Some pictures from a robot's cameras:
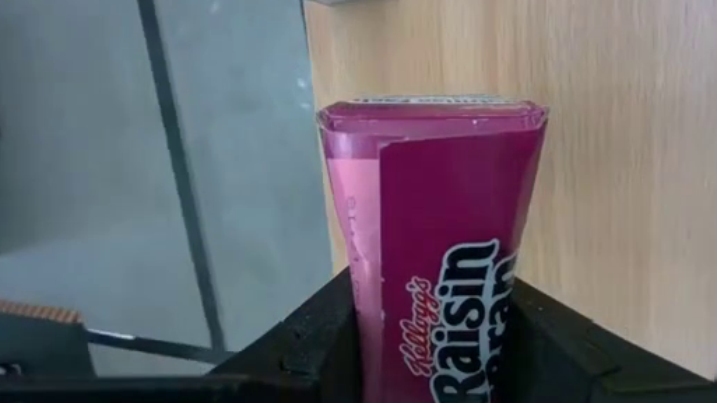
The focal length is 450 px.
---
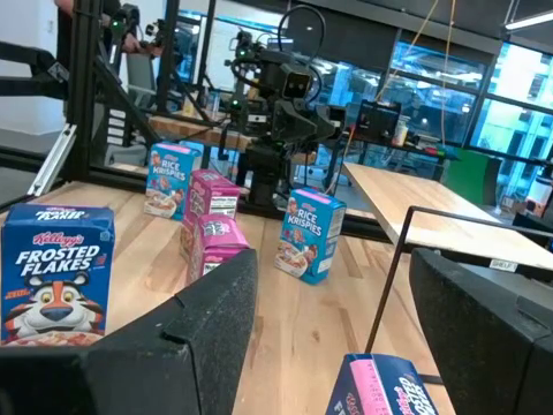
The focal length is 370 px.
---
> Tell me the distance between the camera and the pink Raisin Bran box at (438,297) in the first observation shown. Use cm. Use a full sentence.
The distance from the camera to the pink Raisin Bran box at (438,297) in the first observation shown is 7.4 cm.
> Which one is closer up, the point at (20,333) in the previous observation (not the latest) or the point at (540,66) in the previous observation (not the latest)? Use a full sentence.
Of the point at (20,333) in the previous observation (not the latest) and the point at (540,66) in the previous observation (not the latest), the lower depth value goes to the point at (540,66) in the previous observation (not the latest).
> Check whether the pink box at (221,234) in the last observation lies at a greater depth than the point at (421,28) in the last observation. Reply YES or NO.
NO
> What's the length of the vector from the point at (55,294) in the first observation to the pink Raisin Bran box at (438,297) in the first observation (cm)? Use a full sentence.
In the real scene, the point at (55,294) in the first observation and the pink Raisin Bran box at (438,297) in the first observation are separated by 259.9 cm, point to point.
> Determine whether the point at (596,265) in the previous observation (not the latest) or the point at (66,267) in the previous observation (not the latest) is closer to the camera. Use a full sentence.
Of the two, the point at (596,265) in the previous observation (not the latest) and the point at (66,267) in the previous observation (not the latest), the one nearest the camera is the point at (596,265) in the previous observation (not the latest).
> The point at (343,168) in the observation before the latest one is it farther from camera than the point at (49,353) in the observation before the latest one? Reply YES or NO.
NO
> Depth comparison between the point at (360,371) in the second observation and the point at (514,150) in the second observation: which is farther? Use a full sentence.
Checking the point at (360,371) in the second observation against the point at (514,150) in the second observation, the farther from the camera turns out to be the point at (514,150) in the second observation.
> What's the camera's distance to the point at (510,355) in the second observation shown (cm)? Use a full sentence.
The estimated depth of the point at (510,355) in the second observation shown from the camera is 6.0 cm.
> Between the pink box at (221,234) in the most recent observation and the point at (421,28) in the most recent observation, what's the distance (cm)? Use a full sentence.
The straight-line distance between the pink box at (221,234) in the most recent observation and the point at (421,28) in the most recent observation is 408.2 cm.
